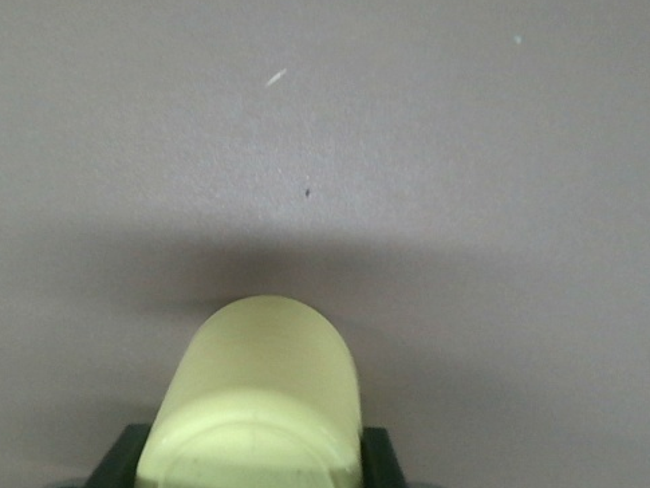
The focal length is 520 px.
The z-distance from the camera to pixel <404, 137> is 20.1 centimetres.
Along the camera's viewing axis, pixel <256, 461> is 12.0 centimetres out.
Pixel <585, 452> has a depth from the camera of 20.9 centimetres.
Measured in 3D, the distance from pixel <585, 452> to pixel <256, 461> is 15.3 centimetres.
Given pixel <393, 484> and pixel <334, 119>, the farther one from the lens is pixel <334, 119>.
